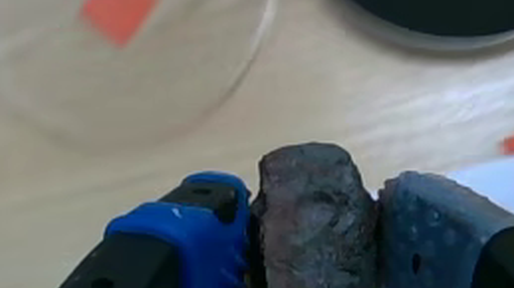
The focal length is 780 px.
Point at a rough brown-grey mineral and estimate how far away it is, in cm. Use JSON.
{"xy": [312, 225], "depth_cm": 12.8}
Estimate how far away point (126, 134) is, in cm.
22.4
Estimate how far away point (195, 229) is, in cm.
11.5
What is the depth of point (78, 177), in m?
0.223
